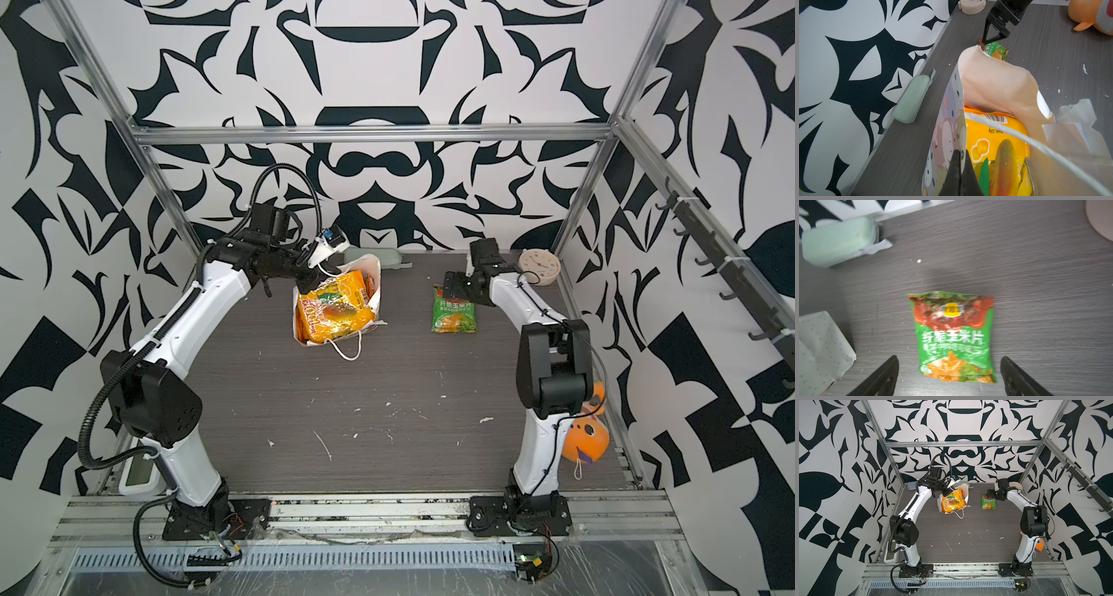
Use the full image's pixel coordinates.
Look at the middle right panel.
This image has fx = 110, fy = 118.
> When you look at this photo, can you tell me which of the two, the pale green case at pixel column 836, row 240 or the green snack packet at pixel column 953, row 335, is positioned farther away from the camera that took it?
The pale green case
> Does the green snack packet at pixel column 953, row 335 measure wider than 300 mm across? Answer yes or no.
No
